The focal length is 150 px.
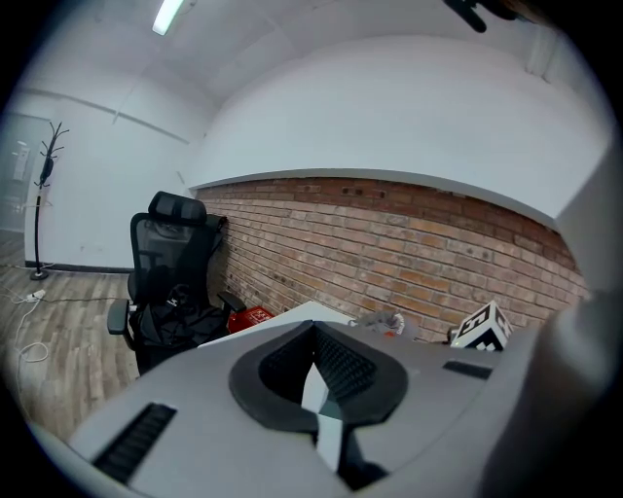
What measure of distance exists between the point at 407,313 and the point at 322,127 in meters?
1.05

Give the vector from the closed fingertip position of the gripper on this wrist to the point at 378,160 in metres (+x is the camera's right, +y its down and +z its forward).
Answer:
(0.279, -0.431, 0.434)

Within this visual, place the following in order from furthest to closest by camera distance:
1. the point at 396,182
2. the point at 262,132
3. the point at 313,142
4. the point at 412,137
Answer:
the point at 262,132, the point at 313,142, the point at 396,182, the point at 412,137

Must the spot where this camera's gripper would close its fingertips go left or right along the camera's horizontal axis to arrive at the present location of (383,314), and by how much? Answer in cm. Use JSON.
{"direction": "right", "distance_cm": 29.3}

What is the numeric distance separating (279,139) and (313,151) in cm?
33.9

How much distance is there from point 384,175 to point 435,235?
351mm

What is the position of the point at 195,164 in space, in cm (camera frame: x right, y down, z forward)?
(-181.8, -131.8, 176.1)

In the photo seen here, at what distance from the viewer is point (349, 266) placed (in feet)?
2.33

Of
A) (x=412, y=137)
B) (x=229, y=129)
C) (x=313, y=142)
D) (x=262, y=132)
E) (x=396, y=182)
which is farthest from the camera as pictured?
(x=229, y=129)

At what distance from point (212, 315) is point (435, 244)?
1227 mm

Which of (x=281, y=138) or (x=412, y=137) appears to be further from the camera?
(x=281, y=138)

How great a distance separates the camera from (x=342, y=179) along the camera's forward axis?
0.77 m

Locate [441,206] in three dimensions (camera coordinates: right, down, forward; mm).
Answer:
(588, -191, 523)

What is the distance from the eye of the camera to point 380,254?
0.65 m

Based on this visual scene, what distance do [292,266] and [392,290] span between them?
22.02 inches

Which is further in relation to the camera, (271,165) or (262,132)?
(262,132)

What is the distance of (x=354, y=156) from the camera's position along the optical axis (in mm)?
595

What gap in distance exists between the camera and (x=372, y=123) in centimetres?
56.0

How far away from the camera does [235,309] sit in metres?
0.69

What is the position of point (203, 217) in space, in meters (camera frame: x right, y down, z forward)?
(-0.696, -0.204, 0.821)

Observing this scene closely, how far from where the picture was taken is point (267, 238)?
3.278 ft

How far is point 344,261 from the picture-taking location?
72.8cm

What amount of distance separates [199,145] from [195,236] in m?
2.21

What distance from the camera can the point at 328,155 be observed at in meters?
0.66

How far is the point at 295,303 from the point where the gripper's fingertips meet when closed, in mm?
792

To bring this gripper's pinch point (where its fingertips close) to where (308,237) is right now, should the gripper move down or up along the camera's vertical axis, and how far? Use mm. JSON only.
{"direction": "up", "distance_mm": 117}

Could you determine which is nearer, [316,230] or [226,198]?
[316,230]
